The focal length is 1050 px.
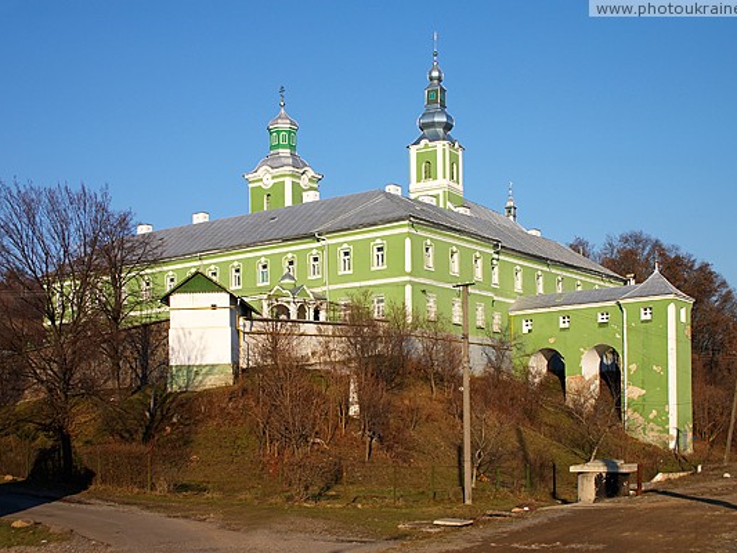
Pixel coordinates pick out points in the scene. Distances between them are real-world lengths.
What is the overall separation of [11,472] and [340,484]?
11.6 m

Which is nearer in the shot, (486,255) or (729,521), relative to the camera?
(729,521)

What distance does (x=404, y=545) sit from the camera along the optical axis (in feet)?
68.7

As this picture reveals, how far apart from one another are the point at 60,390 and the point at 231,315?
8.44m

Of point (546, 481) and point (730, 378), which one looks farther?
point (730, 378)

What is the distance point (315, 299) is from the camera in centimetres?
5458

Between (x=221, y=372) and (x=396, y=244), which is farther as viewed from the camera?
(x=396, y=244)

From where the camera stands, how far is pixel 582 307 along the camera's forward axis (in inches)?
2218

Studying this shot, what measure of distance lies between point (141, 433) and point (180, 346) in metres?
4.78

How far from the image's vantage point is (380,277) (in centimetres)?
5453

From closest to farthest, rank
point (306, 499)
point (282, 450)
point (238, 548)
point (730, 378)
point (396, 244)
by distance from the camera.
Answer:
1. point (238, 548)
2. point (306, 499)
3. point (282, 450)
4. point (396, 244)
5. point (730, 378)

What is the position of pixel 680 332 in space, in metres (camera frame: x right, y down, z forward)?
(15.98, 2.86, 53.81)

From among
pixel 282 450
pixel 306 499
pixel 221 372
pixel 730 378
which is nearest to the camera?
pixel 306 499

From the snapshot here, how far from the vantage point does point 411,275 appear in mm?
53488

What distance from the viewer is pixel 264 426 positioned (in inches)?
1382

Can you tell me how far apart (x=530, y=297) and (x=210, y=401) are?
26728mm

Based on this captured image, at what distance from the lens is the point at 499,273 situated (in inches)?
2412

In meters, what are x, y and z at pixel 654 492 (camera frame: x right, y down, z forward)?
(8.61, 6.51, 31.67)

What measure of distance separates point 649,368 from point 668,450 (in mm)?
4199

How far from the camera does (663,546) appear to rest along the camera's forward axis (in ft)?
64.2

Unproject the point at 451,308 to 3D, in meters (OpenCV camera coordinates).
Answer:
(4.46, 1.75, 56.63)

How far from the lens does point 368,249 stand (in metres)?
55.4

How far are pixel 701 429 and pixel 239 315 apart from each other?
29034mm
